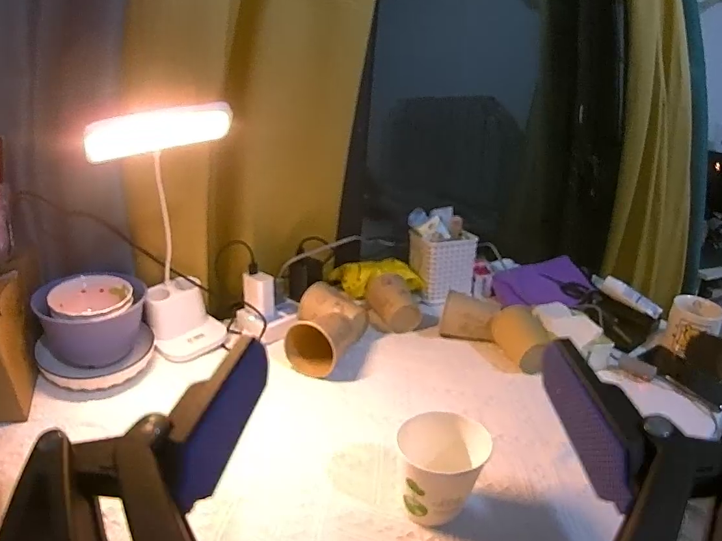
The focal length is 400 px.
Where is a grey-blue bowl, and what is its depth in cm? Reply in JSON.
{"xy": [73, 341], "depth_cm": 31.5}
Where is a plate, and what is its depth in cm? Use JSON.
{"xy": [70, 376], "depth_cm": 30.9}
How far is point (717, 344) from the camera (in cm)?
13.6
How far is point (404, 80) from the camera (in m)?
0.760
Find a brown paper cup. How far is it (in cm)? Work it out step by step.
Position in the image: (518, 333)
Edge pixels: (505, 353), (541, 322)
Size in the image = sqrt((541 - 505)^2 + (353 - 322)^2) = 48 px
Actual size ≈ 6.3 cm
Depth = focal length * actual size / size in the image = 400 * 6.3 / 48 = 52.5 cm
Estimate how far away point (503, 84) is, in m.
1.008
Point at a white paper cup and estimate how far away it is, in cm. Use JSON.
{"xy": [445, 450], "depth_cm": 29.4}
